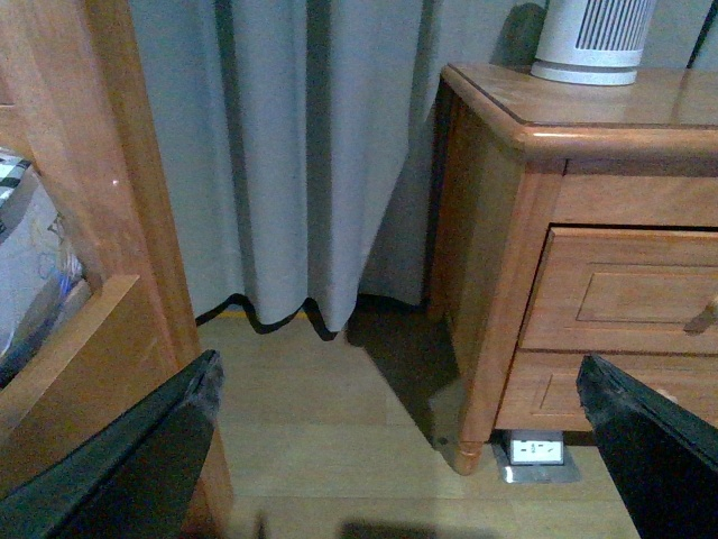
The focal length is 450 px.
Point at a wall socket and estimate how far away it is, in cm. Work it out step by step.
Location: (527, 446)
Endpoints: (507, 447), (562, 447)
Span in the image = 562 − 507 = 55 px
Real span ≈ 8.3 cm
Distance = focal length × real span ÷ span in the image = 450 × 8.3 ÷ 55 = 67.9 cm
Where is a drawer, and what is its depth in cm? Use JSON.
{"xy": [619, 291], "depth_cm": 44.1}
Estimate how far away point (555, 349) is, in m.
0.494
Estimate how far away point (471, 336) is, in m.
0.546
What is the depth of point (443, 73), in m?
0.646
